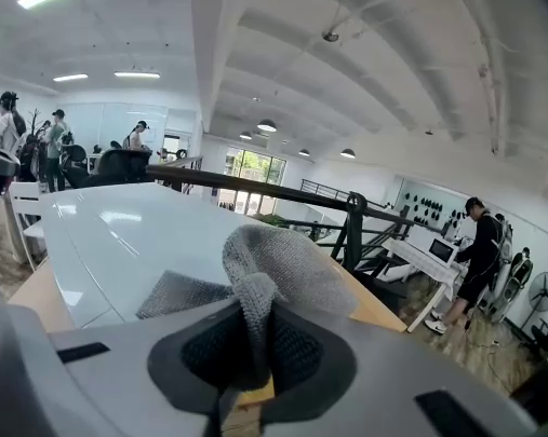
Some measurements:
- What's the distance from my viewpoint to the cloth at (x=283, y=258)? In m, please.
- 0.119 m.
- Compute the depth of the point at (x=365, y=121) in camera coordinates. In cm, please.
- 464.2 cm.
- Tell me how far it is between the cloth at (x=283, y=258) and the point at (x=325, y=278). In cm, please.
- 3.6 cm.
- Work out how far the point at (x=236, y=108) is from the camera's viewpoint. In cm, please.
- 534.9 cm.
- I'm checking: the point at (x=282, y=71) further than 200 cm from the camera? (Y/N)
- Y.
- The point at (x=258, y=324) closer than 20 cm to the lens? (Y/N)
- Y.
